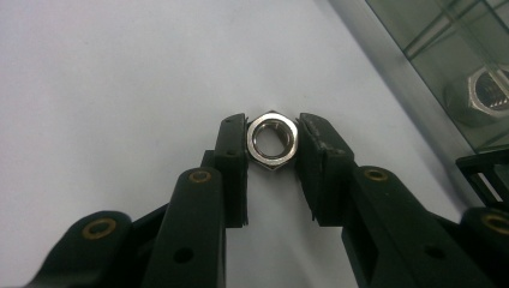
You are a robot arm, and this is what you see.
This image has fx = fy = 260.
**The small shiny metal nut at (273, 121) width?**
0.8 in

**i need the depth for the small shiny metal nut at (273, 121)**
3.8 in

